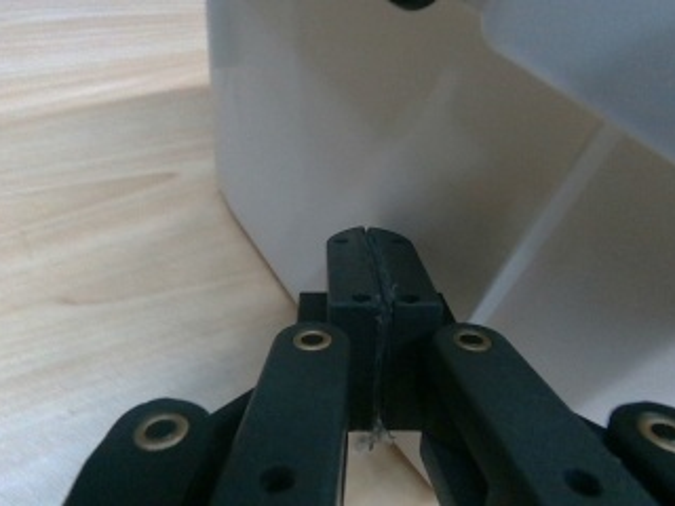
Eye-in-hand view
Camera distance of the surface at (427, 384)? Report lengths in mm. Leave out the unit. 80
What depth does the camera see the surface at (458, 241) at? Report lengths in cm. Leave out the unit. 9
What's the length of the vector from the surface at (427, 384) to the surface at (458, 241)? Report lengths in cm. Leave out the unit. 3
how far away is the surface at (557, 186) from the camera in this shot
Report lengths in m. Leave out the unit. 0.07
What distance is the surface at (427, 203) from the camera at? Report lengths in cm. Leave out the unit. 9
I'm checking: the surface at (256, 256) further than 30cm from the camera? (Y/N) N
